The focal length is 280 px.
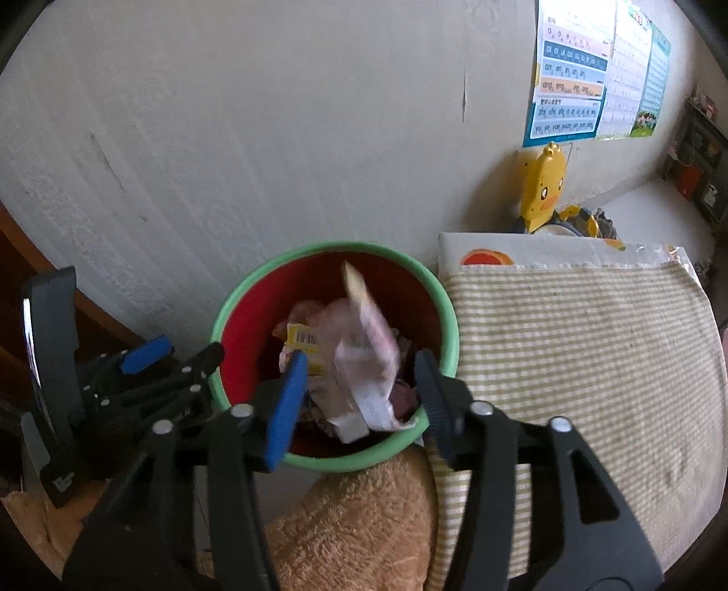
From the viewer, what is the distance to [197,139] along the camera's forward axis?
0.309m

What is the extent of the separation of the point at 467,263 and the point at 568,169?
2.326ft

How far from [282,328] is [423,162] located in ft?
1.283

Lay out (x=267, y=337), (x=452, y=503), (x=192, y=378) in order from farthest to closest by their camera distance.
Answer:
(x=267, y=337) > (x=452, y=503) > (x=192, y=378)

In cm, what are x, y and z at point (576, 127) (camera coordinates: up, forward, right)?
(44.5, 51.8, 60.4)

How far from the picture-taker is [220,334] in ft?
0.872

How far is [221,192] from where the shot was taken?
392 millimetres

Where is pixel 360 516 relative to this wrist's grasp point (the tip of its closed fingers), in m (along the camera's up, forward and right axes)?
(-0.142, 0.032, -0.003)

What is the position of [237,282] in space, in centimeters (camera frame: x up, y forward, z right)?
(0.8, 55.3, -26.4)

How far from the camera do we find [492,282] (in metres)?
0.286

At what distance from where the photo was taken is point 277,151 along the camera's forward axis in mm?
380

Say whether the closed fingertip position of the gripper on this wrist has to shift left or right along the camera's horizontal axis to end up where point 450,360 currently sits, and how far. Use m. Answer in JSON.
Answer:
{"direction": "right", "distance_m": 0.070}

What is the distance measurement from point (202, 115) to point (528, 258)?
1.534ft

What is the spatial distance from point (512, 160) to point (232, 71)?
60.7 centimetres

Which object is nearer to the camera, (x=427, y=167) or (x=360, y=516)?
(x=360, y=516)

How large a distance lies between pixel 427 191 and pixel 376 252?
0.322 meters

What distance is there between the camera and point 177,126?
27.9 cm

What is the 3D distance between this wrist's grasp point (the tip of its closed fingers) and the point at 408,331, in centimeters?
21.9

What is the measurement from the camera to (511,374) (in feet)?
0.752

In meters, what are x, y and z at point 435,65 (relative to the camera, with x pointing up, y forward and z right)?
(0.353, 0.336, 0.117)

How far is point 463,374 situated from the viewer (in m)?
0.233

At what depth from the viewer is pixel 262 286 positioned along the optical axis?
12.39 inches

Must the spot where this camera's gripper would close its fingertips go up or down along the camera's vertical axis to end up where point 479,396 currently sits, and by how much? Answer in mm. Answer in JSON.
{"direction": "down", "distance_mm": 63}

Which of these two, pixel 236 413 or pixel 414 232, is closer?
pixel 236 413

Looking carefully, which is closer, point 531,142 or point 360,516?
point 360,516

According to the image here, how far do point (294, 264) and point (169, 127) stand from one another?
0.276m

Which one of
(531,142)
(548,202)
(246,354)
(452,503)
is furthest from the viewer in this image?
(548,202)
